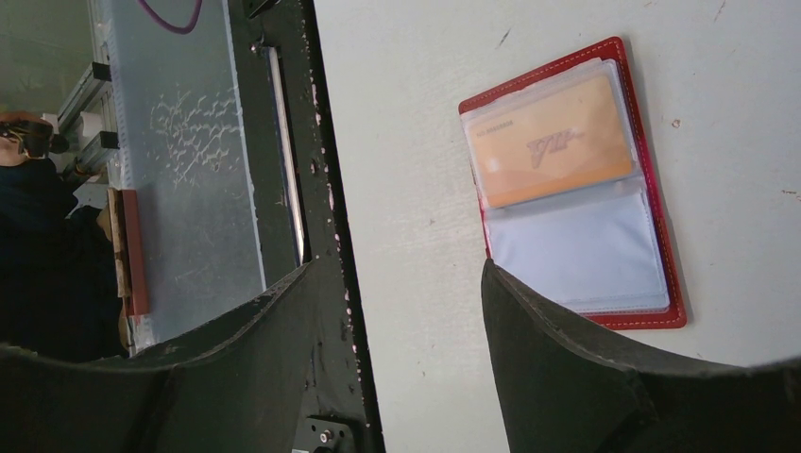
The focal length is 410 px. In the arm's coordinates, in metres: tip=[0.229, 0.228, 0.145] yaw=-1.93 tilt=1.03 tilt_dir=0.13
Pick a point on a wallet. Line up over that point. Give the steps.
Wallet: at (576, 238)
Going straight down, the gripper lands at: (528, 248)
Offset right in the picture: about 0.029 m
Offset up in the picture: about 0.008 m
Picture right, in the arm's axes = (cos(yaw), sin(yaw)) = (cos(-1.93), sin(-1.93)) = (-0.352, -0.936)
Picture up, in the arm's axes = (-sin(yaw), cos(yaw)) = (0.936, -0.352)
Move = offset right * picture right + offset up * picture up = 0.029 * (-0.352, -0.936) + 0.008 * (0.936, -0.352) = (-0.003, -0.030) m
New position = tip + move = (0.229, 0.228) + (-0.003, -0.030) = (0.226, 0.198) m
Length of the move = sqrt((-0.003)^2 + (-0.030)^2) = 0.030 m
Lined up before the move (within 0.02 m)? 0.030 >= 0.02, so no
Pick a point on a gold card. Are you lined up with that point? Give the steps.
Gold card: at (549, 146)
Going straight down, the gripper lands at: (528, 248)
Offset right in the picture: about 0.014 m
Offset up in the picture: about 0.061 m
Picture right, in the arm's axes = (cos(yaw), sin(yaw)) = (cos(-1.93), sin(-1.93)) = (-0.352, -0.936)
Picture up, in the arm's axes = (-sin(yaw), cos(yaw)) = (0.936, -0.352)
Move = offset right * picture right + offset up * picture up = 0.014 * (-0.352, -0.936) + 0.061 * (0.936, -0.352) = (0.052, -0.035) m
New position = tip + move = (0.229, 0.228) + (0.052, -0.035) = (0.281, 0.193) m
Length of the move = sqrt(0.052^2 + (-0.035)^2) = 0.063 m
Lined up (within 0.02 m)? 0.063 >= 0.02, so no
